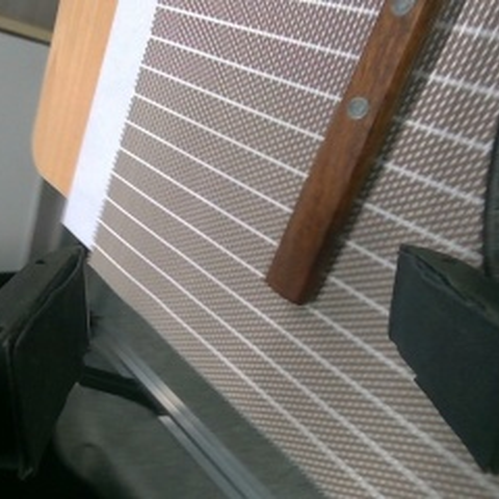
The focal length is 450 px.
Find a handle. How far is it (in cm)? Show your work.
Position in the image: (344, 156)
Endpoints: (326, 133), (375, 154)
Size in the image = √((375 - 326)² + (154 - 133)²) = 53 px
True size ≈ 1.5 cm
Depth = focal length · true size / size in the image = 450 · 1.5 / 53 = 12.7 cm
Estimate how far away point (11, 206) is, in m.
1.24
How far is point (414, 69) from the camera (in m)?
0.12
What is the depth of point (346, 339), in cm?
14.1
